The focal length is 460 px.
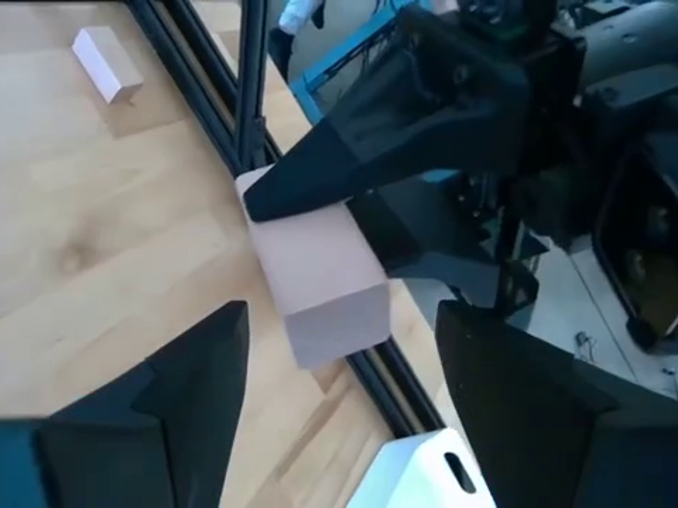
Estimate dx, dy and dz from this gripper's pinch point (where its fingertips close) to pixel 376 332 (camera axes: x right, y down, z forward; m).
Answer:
(0.009, 0.005, 0.025)

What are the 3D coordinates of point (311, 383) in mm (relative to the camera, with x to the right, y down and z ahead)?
(-30, 137, 484)

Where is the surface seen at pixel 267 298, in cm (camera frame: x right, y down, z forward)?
(-7.6, 4.7, 47.8)

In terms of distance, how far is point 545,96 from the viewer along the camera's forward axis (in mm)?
127

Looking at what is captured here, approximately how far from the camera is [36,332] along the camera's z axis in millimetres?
302

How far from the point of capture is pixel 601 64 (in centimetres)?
13.9

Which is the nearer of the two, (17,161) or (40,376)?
(40,376)

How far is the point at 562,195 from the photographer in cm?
14.5

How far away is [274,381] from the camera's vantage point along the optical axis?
44.9 cm

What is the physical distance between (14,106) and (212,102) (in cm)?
19.7

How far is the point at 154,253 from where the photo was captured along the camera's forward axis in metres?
0.39

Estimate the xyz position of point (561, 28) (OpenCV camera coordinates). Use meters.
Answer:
(0.059, -0.060, 0.125)

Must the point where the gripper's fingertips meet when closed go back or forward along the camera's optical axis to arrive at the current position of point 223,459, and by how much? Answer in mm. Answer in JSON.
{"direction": "back", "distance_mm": 24}

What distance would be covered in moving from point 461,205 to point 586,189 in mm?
49

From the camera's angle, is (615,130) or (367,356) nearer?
(615,130)

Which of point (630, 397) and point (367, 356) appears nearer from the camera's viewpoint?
point (630, 397)

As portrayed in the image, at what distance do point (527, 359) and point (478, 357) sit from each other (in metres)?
0.01

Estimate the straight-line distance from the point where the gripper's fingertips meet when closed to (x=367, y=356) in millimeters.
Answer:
448

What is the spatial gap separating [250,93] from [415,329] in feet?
1.31

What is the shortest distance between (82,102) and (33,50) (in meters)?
0.06

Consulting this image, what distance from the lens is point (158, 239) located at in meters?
0.40

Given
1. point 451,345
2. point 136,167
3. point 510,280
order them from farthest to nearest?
point 136,167, point 510,280, point 451,345

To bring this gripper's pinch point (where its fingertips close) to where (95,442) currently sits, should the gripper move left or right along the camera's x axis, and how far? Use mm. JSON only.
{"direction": "left", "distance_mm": 24}

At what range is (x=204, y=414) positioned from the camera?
0.234ft

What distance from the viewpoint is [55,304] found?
0.32 meters

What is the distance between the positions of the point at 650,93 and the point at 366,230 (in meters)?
0.09

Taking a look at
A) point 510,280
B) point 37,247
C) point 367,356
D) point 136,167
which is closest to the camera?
point 510,280
